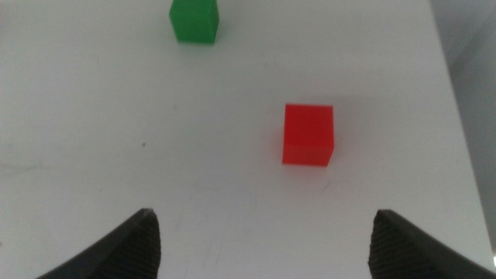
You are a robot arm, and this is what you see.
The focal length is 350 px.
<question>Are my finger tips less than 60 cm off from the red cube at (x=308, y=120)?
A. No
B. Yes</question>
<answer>B.</answer>
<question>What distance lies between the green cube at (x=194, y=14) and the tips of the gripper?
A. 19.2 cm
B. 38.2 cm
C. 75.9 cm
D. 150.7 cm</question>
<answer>B.</answer>
